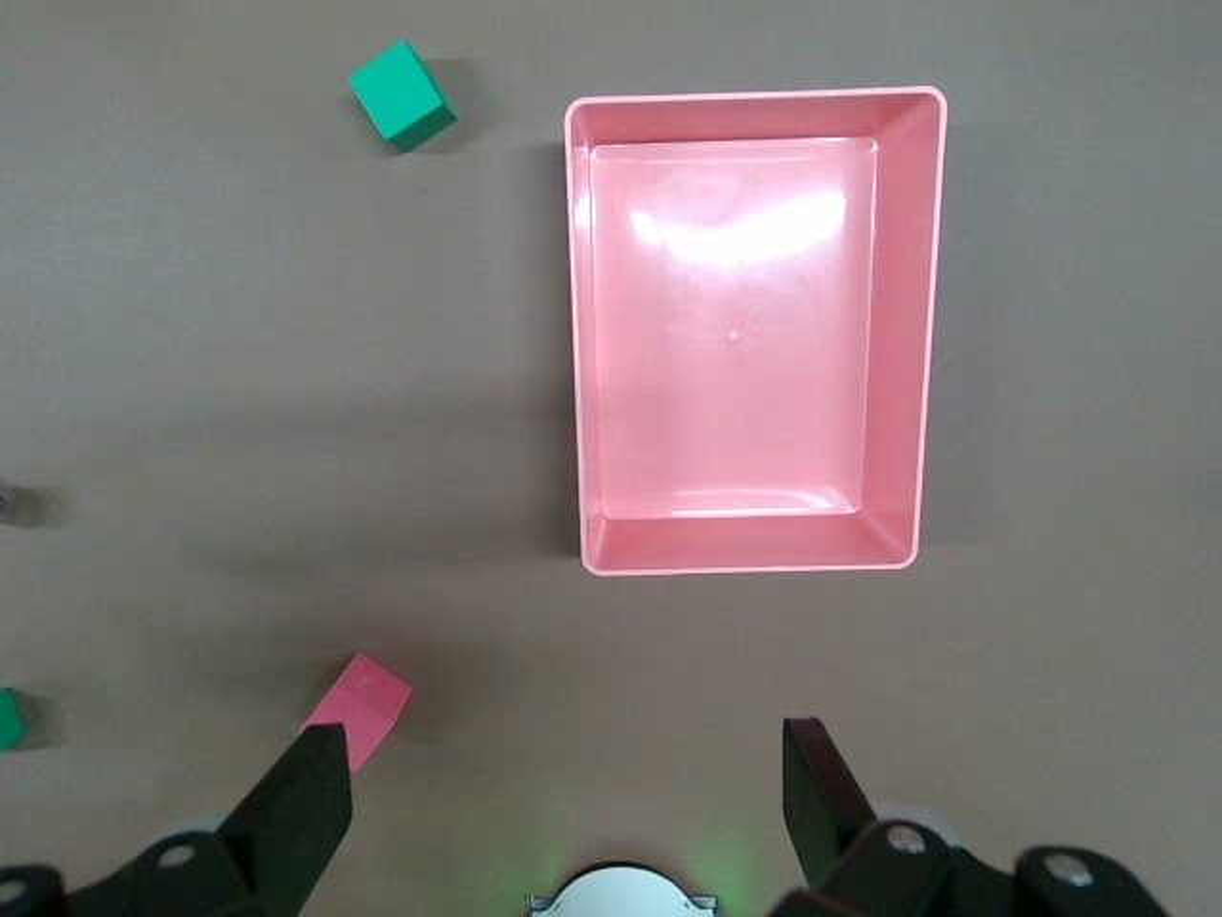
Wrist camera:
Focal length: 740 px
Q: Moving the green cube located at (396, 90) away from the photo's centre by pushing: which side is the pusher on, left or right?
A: Right.
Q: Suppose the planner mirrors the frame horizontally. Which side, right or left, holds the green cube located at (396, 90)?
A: Right.
